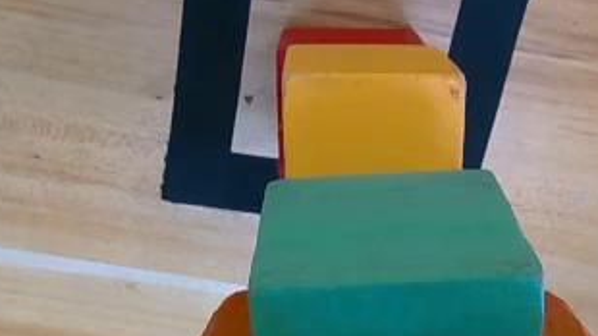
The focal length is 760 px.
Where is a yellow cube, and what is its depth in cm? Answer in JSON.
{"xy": [371, 124], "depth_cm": 16.1}
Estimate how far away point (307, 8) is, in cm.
22.8
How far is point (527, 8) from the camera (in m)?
0.230
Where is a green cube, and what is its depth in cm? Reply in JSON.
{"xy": [394, 331], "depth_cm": 10.9}
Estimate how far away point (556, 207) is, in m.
0.257
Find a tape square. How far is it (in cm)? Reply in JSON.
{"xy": [215, 55], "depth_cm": 23.3}
